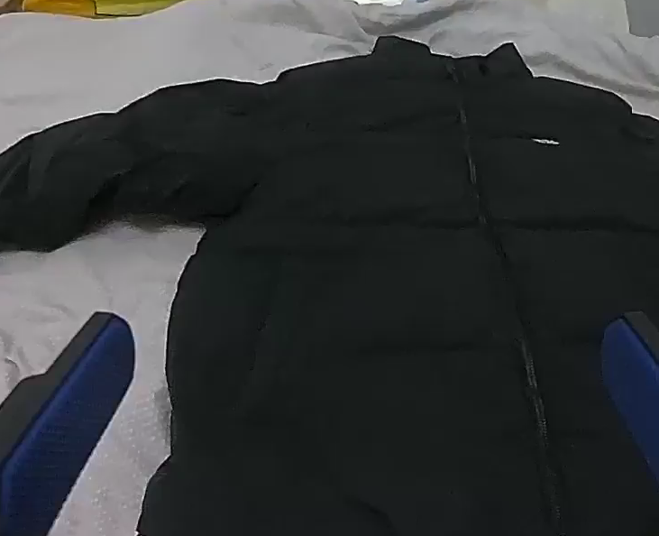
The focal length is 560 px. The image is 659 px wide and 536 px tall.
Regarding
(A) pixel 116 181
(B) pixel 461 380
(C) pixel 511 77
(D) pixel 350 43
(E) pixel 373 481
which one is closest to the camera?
(E) pixel 373 481

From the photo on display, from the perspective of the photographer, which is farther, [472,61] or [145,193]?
[472,61]

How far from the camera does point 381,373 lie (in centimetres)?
40.5

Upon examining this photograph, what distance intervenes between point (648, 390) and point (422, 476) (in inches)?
10.82

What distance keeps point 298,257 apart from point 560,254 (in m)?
0.242

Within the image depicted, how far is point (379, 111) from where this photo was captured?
25.43 inches

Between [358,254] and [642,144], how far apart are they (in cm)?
41.1

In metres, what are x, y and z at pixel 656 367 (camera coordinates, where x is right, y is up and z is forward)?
(0.058, -0.021, 0.088)

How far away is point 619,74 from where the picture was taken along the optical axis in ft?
2.465

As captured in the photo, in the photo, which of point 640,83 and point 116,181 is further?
point 640,83

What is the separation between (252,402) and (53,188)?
1.051 feet

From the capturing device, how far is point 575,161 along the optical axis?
58.9 centimetres

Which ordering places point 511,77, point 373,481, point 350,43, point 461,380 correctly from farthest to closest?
point 350,43
point 511,77
point 461,380
point 373,481

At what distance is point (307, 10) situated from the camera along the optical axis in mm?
785

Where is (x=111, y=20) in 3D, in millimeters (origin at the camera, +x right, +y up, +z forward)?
(-414, 437, 899)

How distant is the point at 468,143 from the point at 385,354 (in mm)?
311

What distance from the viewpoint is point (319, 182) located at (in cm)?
56.8

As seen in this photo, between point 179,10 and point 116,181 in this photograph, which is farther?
point 179,10

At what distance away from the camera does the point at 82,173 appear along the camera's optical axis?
531 millimetres

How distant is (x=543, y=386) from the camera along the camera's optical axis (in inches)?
14.82

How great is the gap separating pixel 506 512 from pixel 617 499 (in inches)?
3.00

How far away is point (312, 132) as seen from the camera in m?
0.624

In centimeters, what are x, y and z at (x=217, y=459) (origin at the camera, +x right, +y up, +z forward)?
(-7.7, -13.4, 36.3)
